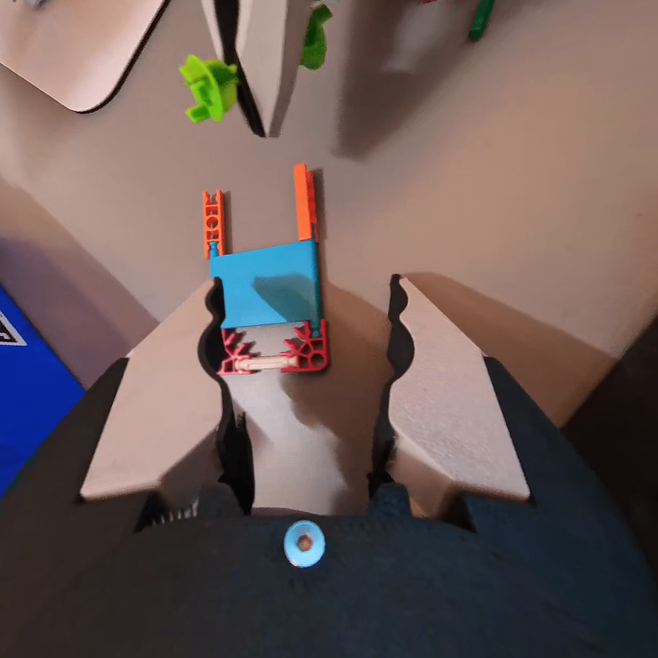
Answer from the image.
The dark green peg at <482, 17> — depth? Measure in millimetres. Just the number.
144

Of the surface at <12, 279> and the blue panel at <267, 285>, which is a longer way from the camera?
surface at <12, 279>

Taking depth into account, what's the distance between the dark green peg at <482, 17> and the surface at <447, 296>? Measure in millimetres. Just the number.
123

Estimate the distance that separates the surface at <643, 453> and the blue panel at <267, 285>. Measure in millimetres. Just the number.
152

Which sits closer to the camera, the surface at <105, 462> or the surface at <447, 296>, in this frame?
surface at <105, 462>

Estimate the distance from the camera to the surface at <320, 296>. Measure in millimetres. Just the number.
162

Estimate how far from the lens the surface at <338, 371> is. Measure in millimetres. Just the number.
159

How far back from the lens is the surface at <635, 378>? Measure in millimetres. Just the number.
125

